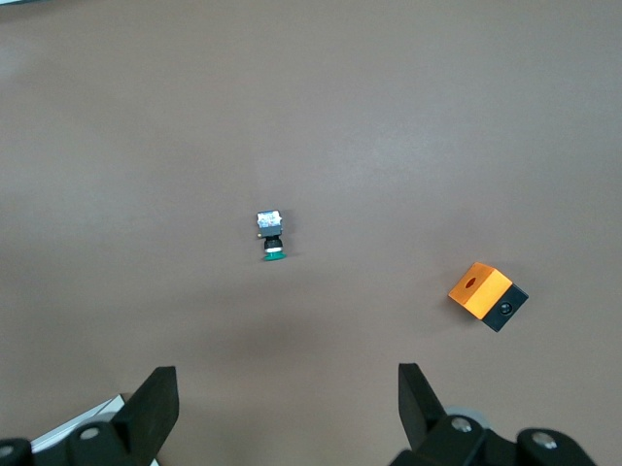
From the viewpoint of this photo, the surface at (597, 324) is 61 centimeters away.
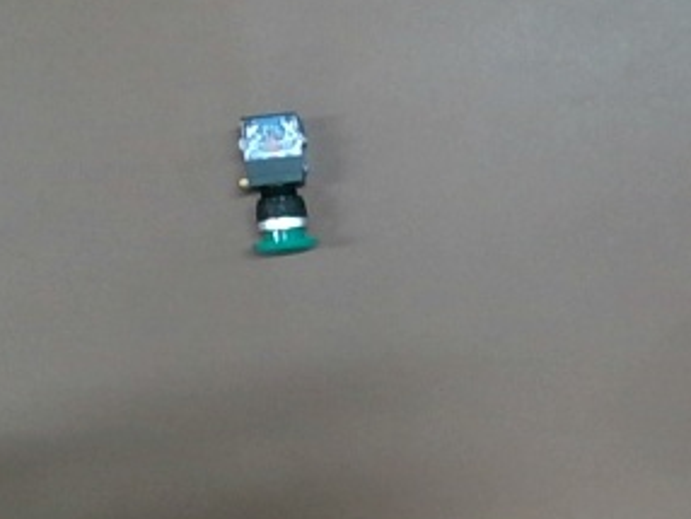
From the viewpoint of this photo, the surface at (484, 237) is 56 centimeters away.
